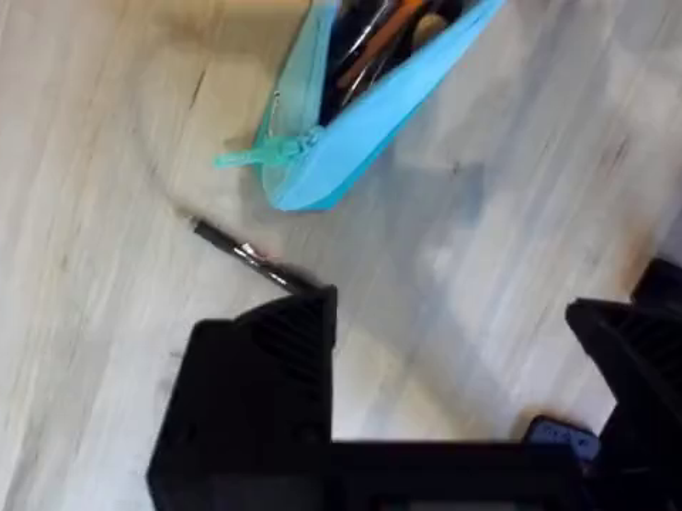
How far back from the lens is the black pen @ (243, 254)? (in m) Depth: 0.417 metres.
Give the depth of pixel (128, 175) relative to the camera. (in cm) It's roughly 39.7 centimetres from the lens.
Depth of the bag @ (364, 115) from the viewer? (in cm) Around 31.6 centimetres.
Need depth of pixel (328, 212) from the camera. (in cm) About 41.9 centimetres from the camera.
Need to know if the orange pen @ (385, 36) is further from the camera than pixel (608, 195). No
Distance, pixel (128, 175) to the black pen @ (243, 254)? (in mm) Roughly 106 millimetres.
